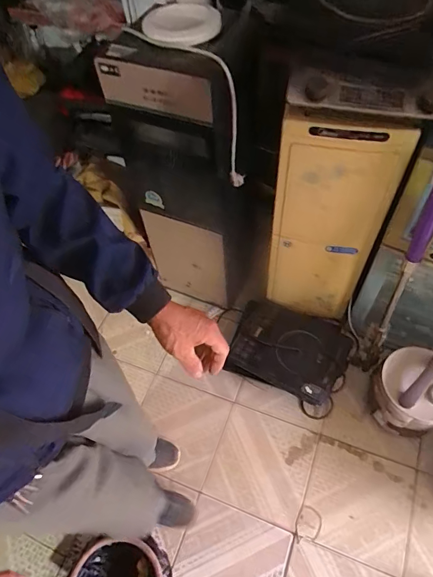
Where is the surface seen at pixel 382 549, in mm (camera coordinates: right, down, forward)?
(475, 750, 1151)

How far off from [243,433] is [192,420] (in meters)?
0.177

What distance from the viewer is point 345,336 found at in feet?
4.555

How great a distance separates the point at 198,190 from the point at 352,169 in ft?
2.691

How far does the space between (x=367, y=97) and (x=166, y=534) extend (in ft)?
4.117

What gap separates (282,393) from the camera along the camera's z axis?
1381 mm

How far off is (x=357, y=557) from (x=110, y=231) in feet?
3.895

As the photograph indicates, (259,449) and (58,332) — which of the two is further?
(259,449)

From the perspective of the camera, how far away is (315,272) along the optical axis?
1294mm

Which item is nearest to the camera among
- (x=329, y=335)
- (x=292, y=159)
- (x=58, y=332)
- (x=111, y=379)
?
(x=58, y=332)

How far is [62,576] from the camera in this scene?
1.166m

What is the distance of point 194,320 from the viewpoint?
1.828 ft

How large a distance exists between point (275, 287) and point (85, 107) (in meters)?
0.966

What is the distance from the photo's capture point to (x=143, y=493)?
71.2 cm

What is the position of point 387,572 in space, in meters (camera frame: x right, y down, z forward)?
(0.480, 0.796, 1.123)

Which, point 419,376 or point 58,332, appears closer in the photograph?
point 58,332

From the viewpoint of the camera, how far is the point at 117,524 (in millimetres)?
685

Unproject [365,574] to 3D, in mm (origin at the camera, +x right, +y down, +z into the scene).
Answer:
(417, 804, 1126)

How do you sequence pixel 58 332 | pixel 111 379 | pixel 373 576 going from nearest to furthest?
pixel 58 332, pixel 111 379, pixel 373 576

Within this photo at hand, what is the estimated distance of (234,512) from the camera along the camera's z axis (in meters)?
1.214

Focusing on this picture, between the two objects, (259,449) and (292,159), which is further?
(259,449)

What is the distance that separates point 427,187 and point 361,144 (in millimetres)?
180

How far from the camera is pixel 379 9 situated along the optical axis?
0.834 m
